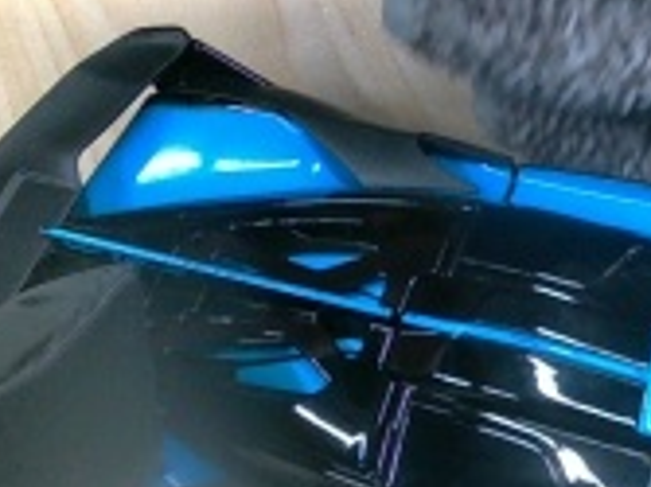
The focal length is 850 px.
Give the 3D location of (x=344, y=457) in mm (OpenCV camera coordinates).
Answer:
(2, 22, 89)

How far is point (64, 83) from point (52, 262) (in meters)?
0.026

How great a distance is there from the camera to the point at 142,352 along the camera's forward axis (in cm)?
8.6

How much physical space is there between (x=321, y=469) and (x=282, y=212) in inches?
1.33

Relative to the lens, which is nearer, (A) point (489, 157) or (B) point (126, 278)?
(B) point (126, 278)

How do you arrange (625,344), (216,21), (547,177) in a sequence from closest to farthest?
(625,344), (547,177), (216,21)

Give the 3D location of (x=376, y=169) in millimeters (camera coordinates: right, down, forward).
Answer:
(7, -10, 111)

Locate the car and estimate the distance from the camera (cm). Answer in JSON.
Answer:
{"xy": [524, 438], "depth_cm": 8.4}

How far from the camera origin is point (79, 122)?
4.73 inches

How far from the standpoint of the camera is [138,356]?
0.282 feet

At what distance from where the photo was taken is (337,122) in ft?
0.381

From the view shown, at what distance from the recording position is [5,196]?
11.7 centimetres

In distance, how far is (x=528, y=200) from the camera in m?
0.104

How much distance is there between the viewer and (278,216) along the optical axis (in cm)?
10.9

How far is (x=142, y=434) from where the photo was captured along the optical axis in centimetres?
8.5

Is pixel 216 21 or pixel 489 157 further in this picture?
pixel 216 21

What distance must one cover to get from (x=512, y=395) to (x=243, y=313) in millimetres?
33

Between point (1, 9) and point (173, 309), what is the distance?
0.112m
